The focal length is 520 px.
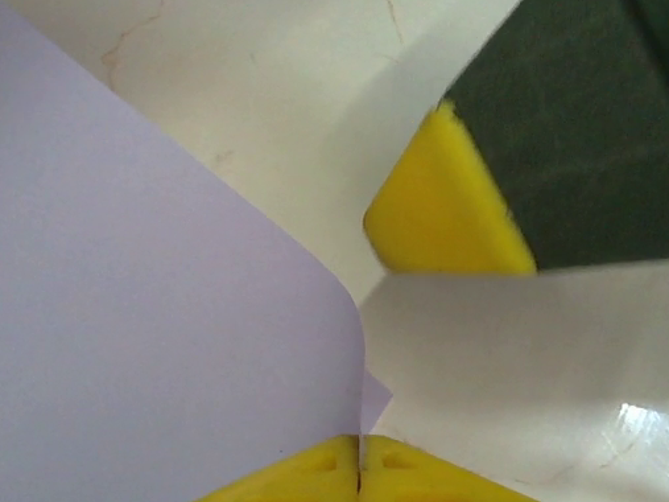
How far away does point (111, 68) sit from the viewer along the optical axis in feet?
0.48

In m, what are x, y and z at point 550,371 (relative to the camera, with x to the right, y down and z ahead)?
(0.082, 0.046, 0.192)

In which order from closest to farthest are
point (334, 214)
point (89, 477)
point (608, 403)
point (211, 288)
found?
point (89, 477) → point (211, 288) → point (334, 214) → point (608, 403)

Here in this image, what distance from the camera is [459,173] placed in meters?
0.09

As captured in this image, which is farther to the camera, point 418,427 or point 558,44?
point 418,427

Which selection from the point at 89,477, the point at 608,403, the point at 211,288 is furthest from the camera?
the point at 608,403

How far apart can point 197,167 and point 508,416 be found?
0.13 metres

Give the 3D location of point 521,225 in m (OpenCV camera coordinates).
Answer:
(0.033, -0.004, 0.090)

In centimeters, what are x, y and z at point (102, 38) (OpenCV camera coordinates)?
(-6.5, -5.9, 14.9)

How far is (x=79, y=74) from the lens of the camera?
0.14 m

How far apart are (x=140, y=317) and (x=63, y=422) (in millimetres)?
30

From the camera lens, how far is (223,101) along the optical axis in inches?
6.29

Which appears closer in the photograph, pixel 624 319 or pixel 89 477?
pixel 89 477

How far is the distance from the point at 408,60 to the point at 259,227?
0.09 m

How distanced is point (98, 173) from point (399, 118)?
10.1 cm

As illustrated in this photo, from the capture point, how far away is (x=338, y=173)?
17.1 centimetres

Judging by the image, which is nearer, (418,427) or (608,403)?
(418,427)

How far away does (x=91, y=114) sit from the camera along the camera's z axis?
0.14m

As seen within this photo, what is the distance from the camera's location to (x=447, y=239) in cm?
9.9

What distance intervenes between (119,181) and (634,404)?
0.21 metres

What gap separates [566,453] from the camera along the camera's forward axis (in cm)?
18.6

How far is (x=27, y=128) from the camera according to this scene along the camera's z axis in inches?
5.33
